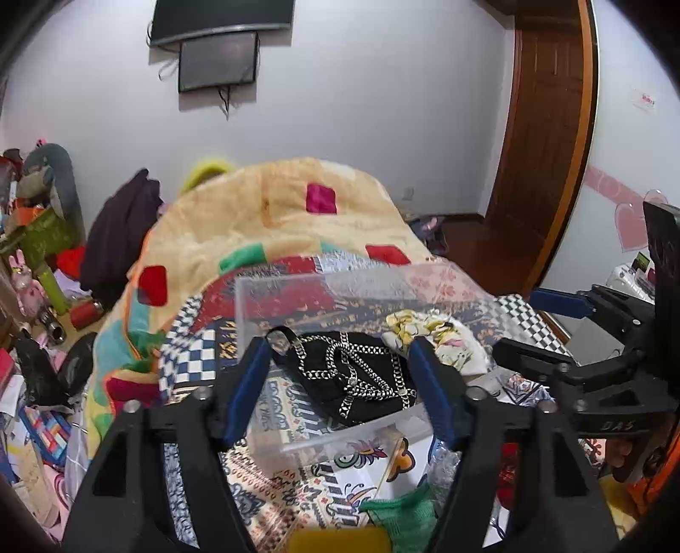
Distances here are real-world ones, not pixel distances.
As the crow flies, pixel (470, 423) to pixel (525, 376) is 0.078 meters.
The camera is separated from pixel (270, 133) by 1.241 meters.
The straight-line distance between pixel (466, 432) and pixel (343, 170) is 0.786 meters.
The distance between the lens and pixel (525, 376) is 0.109 meters.
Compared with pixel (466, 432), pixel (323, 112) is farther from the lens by 1.205 meters.
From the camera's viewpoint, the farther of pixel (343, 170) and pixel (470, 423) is pixel (343, 170).
